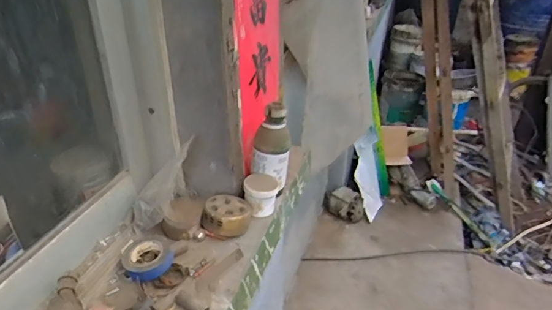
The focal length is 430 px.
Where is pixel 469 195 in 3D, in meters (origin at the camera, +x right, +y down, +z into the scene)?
(1.076, 0.233, 2.452)

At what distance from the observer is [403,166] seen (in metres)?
2.397

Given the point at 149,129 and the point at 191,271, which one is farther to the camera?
the point at 149,129

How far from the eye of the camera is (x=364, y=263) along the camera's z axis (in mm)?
1931

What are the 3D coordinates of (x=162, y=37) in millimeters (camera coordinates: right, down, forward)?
(-165, -168, 615)

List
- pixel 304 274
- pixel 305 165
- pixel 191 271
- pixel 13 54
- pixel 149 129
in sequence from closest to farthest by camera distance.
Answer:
pixel 13 54
pixel 191 271
pixel 149 129
pixel 305 165
pixel 304 274

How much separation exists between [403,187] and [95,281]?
206.8 centimetres

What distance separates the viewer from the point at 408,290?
1836 mm

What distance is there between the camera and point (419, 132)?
256.2 cm

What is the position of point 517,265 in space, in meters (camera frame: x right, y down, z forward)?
(1.135, 0.525, 2.057)

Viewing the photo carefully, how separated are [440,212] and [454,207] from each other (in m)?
0.114

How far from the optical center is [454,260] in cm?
199.8

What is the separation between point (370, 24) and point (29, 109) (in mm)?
1716

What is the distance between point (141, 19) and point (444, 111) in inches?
79.49

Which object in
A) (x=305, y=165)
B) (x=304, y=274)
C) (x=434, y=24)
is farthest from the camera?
(x=434, y=24)

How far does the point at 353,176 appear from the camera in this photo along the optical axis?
2.254 metres

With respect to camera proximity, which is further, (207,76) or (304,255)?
(304,255)

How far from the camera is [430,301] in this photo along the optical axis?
71.15 inches

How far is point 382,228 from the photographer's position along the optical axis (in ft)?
6.945

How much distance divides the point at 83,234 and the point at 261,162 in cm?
30.3

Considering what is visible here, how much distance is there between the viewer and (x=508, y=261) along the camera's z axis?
206.8 centimetres

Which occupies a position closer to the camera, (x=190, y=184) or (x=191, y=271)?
(x=191, y=271)

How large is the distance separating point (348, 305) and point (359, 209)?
0.559 m
